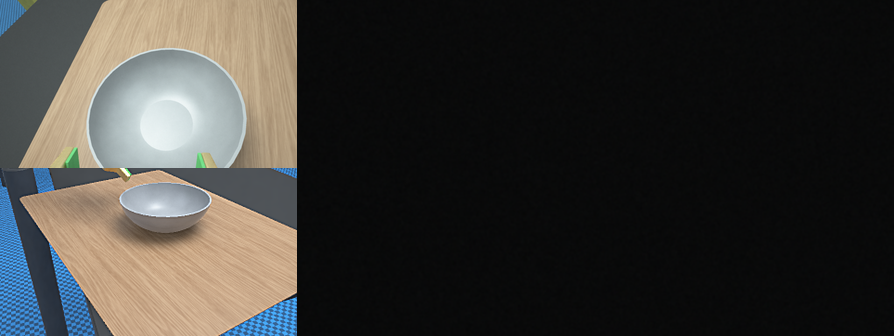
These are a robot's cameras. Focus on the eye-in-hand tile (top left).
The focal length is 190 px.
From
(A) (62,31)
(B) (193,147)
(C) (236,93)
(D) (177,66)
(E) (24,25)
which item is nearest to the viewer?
(C) (236,93)

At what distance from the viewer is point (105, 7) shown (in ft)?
1.453

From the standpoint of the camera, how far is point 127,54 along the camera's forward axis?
13.81 inches

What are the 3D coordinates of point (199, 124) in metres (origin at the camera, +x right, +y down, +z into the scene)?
(0.068, 0.054, 0.251)

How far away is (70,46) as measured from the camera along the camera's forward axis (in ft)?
1.303

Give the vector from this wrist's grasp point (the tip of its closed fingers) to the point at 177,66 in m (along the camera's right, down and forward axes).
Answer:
(0.050, -0.087, 0.122)

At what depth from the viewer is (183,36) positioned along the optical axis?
34.7 centimetres

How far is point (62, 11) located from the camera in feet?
1.550

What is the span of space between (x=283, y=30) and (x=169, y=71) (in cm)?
20.1

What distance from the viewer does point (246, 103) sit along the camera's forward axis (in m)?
0.259

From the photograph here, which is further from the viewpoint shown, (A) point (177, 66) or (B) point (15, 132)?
(B) point (15, 132)

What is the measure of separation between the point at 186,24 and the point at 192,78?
0.138m

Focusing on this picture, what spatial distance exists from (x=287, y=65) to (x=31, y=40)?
1.641ft

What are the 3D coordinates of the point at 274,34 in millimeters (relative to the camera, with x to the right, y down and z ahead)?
(205, -81, 310)

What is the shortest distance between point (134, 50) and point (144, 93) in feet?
0.331

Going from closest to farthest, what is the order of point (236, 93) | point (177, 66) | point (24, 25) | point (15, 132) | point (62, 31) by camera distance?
point (236, 93)
point (177, 66)
point (15, 132)
point (62, 31)
point (24, 25)

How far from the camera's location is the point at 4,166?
284 millimetres

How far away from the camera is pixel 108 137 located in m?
0.243

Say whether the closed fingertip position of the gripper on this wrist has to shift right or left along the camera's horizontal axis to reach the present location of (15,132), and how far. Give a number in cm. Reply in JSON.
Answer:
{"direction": "left", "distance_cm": 20.9}

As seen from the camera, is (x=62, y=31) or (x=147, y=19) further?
(x=62, y=31)

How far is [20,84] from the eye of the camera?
0.368 metres

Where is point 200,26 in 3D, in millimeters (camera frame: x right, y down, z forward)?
(96, -106, 352)

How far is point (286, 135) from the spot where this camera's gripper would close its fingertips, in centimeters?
19.1

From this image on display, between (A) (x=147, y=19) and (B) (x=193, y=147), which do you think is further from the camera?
(A) (x=147, y=19)

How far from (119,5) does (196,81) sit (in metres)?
0.279

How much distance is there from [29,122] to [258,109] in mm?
349
